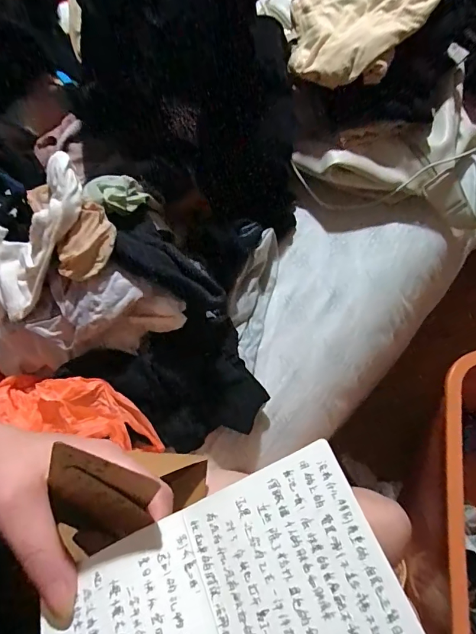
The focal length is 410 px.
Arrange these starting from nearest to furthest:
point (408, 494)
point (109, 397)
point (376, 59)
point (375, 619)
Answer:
1. point (375, 619)
2. point (109, 397)
3. point (376, 59)
4. point (408, 494)

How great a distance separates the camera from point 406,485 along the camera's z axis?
0.928 meters

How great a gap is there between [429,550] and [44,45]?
42.02 inches

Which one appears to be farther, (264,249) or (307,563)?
(264,249)

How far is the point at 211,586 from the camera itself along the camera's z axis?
0.195 meters

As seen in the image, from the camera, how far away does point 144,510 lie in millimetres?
218

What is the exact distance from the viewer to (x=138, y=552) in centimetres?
20.8

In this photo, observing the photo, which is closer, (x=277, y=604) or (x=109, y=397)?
(x=277, y=604)

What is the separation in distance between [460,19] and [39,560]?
0.678 m

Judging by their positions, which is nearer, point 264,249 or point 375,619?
point 375,619

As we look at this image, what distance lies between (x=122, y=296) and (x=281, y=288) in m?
0.208

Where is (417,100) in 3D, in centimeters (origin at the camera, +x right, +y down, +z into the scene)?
(22.3, -26.7, 50.5)

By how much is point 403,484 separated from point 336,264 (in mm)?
672

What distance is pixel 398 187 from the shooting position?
525 mm

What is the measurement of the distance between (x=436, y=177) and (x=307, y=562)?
491 millimetres

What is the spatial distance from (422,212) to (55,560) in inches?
24.58

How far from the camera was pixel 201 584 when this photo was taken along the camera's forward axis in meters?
0.196

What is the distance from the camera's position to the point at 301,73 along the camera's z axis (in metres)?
0.486

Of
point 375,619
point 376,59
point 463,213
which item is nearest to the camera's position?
point 375,619

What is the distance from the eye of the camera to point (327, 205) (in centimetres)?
56.7

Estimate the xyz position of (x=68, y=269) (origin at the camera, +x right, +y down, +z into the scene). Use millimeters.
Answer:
(-151, -42, 382)

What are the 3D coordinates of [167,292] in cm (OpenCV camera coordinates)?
(-7.1, -2.4, 42.7)

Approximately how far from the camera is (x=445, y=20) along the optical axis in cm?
48.9
